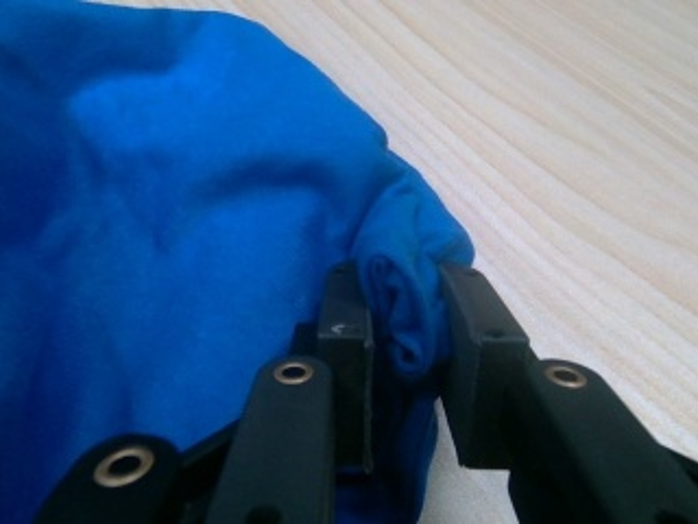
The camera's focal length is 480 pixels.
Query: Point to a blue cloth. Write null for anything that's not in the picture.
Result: 107,239
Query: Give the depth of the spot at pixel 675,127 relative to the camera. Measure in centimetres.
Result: The camera is 17.0 centimeters from the spot at pixel 675,127.
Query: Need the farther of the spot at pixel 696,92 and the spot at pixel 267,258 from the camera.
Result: The spot at pixel 696,92 is the farther one.
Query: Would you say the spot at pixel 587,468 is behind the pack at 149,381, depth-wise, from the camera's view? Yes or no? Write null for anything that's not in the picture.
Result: null
